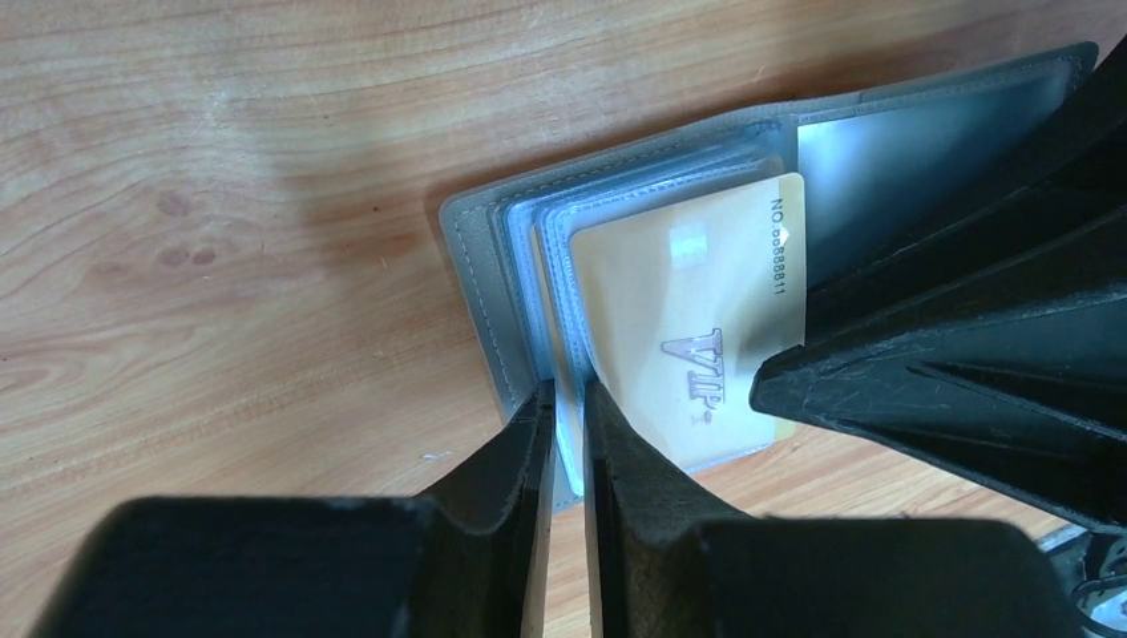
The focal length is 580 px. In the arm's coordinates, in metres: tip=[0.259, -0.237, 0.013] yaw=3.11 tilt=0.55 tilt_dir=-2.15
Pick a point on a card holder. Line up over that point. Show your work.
Card holder: pixel (885, 145)
Going straight down, the gripper lands at: (557, 373)
Gap right in the image ≈ 0.073 m
Gap up in the image ≈ 0.061 m
Image right, in the arm's axes = (cos(yaw), sin(yaw)) = (cos(3.11), sin(3.11)) = (-1.000, 0.032)
Image up, in the arm's axes = (-sin(yaw), cos(yaw)) = (-0.032, -1.000)
Move = gap right · image right + gap up · image up = 0.073 · (-1.000, 0.032) + 0.061 · (-0.032, -1.000) = (-0.075, -0.059) m
Target = tip + move = (0.259, -0.237) + (-0.075, -0.059) = (0.184, -0.296) m
Distance to move = √((-0.075)² + (-0.059)²) = 0.095 m
Already lined up (within 0.02 m)? 0.095 ≥ 0.02, so no
